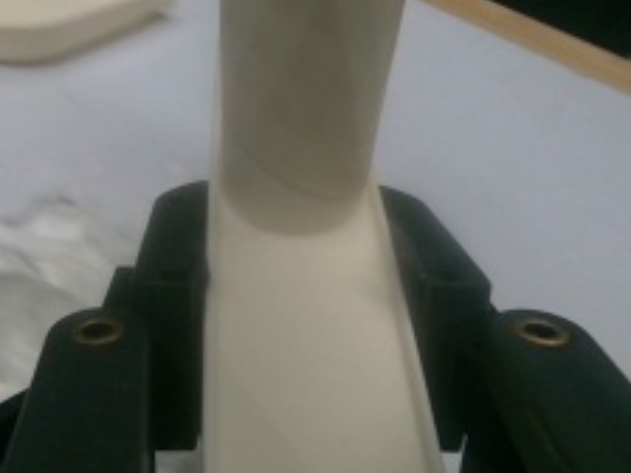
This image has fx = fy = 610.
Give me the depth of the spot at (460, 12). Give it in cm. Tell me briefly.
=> The camera is 42.0 cm from the spot at (460, 12).
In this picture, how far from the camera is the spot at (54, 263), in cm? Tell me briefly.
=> The camera is 18.2 cm from the spot at (54, 263).
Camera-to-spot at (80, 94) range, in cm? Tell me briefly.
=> Its depth is about 24.2 cm.
